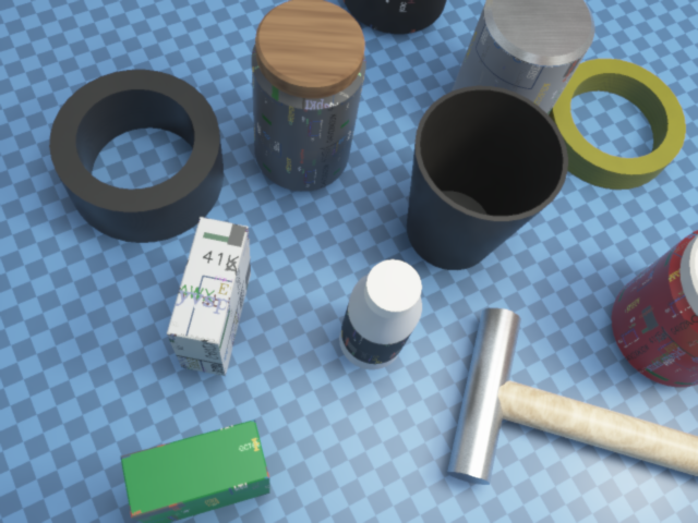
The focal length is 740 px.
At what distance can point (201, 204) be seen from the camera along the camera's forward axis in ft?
1.641

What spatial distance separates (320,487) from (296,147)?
0.703ft

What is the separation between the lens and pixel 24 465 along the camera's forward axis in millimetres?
447

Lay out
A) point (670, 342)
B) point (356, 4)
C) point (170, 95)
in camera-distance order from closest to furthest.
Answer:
point (670, 342) < point (170, 95) < point (356, 4)

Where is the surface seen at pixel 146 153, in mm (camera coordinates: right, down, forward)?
(-146, -78, 536)

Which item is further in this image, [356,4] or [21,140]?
[356,4]

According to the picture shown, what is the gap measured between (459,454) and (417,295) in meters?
0.115

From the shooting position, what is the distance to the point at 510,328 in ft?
1.589

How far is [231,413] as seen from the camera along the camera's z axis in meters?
0.471

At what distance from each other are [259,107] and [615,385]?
30.1 cm

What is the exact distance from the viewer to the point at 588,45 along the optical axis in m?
0.477

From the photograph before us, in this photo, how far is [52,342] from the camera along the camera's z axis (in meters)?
0.477

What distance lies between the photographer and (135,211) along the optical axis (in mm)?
466

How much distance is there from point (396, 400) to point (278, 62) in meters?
0.225

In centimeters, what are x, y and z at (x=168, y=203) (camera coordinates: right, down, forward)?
(-11.4, -3.7, 47.0)

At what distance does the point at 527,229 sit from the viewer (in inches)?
21.37

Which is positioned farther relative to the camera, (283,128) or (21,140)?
(21,140)
